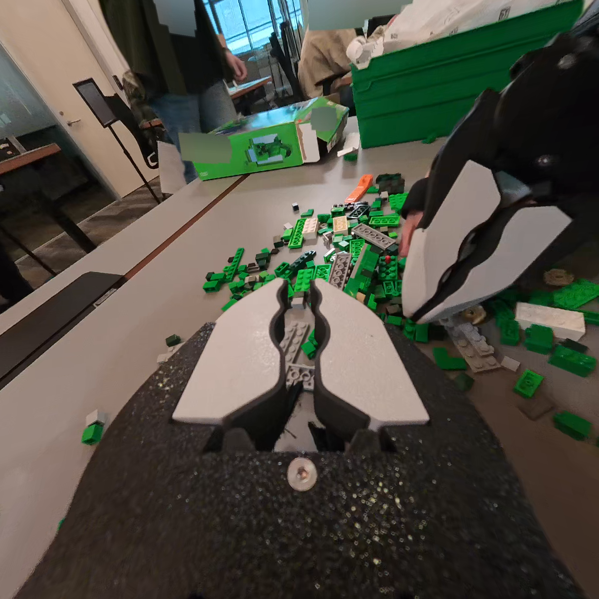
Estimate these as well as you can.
Q: Is the spot at x=112, y=337 more remote from the camera than the spot at x=392, y=577? (Y/N)
A: Y
Q: Is the spot at x=384, y=240 less than 13 centimetres from the camera? (Y/N)
A: N
Q: What's the camera's distance to the spot at x=581, y=237?
A: 13.2 centimetres
Q: Range to the spot at x=510, y=534?
A: 4.5 centimetres
Q: Tell me: the spot at x=3, y=195 or the spot at x=328, y=87, which is nearer the camera?
A: the spot at x=3, y=195
Q: Tell me how far it is between the spot at x=328, y=87 and the spot at x=581, y=237.
A: 204.9 centimetres
Q: What is the true 3D distance from the spot at x=392, y=577 to the spot at x=384, y=240?
A: 25.6 centimetres
